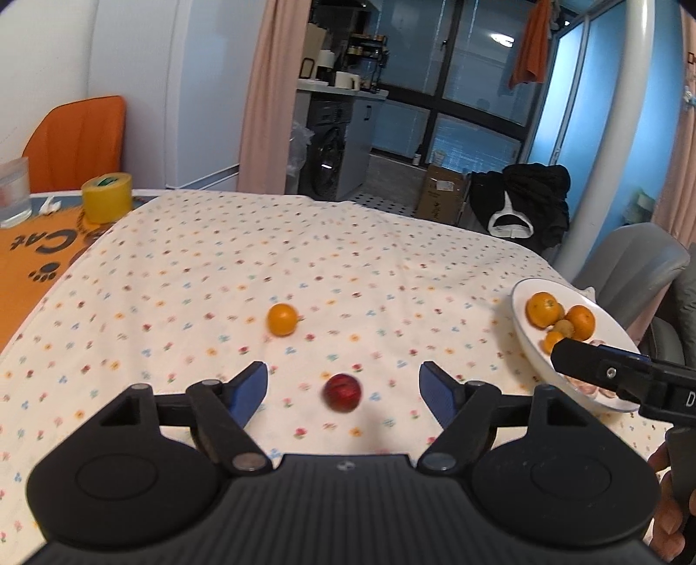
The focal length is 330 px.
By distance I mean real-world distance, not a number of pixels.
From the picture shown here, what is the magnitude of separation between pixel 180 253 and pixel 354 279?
7.67 inches

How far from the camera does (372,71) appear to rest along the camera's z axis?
2280 millimetres

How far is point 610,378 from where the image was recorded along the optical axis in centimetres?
12.2

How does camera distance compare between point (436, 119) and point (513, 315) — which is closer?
point (513, 315)

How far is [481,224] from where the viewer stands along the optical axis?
1.149 meters

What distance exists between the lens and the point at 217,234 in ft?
1.216

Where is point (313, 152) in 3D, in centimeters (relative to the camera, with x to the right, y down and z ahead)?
(-16.7, -73.9, 161.6)

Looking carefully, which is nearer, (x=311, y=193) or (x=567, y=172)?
(x=567, y=172)

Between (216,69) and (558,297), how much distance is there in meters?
1.037

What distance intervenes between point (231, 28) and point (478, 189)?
104.4 cm

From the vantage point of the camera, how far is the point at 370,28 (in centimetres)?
215.3

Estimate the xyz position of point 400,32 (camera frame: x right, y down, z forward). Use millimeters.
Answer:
(477, -2238, 2115)

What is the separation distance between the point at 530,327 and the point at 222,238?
371 millimetres

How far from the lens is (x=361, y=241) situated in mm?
418

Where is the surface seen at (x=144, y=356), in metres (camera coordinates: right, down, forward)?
(-0.150, 0.049, 0.207)

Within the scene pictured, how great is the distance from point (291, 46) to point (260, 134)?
377 mm

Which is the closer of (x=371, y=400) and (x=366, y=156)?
(x=371, y=400)

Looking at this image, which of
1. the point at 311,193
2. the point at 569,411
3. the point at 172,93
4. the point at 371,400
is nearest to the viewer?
the point at 569,411

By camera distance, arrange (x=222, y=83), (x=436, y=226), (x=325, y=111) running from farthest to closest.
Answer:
(x=325, y=111) > (x=222, y=83) > (x=436, y=226)

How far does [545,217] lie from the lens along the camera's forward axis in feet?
3.382

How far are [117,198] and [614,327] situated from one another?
26.99 inches

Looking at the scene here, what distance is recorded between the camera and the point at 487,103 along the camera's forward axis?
7.114 feet

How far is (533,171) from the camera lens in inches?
42.57
